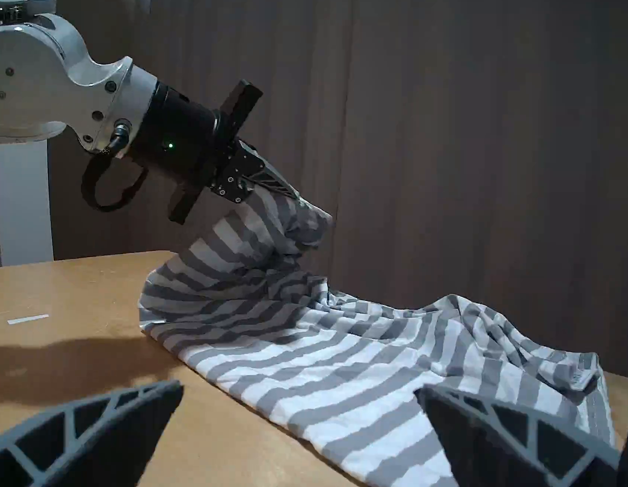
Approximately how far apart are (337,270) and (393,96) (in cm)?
54.8

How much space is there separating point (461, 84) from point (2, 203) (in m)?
1.689

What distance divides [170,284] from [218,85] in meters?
1.471

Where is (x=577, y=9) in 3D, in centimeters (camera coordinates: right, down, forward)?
(57.3, -51.9, 69.0)

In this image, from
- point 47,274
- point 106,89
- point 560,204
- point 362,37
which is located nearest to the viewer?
point 106,89

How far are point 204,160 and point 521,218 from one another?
2.523 ft

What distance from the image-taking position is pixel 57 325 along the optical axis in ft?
1.130

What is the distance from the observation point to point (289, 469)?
0.583 ft

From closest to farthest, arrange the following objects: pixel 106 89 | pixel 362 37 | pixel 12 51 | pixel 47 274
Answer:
1. pixel 12 51
2. pixel 106 89
3. pixel 47 274
4. pixel 362 37

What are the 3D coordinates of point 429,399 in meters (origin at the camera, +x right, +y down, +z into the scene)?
(0.034, 0.044, 0.099)

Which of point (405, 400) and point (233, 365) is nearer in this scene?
point (405, 400)

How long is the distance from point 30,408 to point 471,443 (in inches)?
10.48

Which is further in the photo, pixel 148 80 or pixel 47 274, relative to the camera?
pixel 47 274

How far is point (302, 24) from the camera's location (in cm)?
124.8

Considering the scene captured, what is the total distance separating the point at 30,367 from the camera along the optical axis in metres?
0.255

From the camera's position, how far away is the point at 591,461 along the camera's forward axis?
55 mm

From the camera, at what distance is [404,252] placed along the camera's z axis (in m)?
1.037

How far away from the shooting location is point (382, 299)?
109.4 centimetres

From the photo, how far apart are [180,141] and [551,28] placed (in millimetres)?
871

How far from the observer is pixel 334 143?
117.9 cm

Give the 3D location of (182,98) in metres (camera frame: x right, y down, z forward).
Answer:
(-0.111, -0.125, 0.304)

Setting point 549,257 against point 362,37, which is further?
point 362,37

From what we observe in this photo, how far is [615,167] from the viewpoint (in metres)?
0.679
